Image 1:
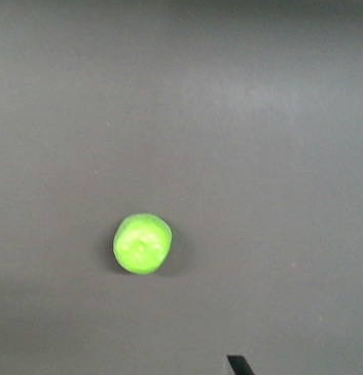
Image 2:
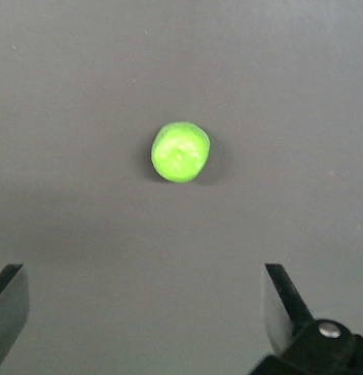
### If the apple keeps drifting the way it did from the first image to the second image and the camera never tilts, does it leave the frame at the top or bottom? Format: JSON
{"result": "top"}

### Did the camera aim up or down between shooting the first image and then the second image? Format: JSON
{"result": "down"}

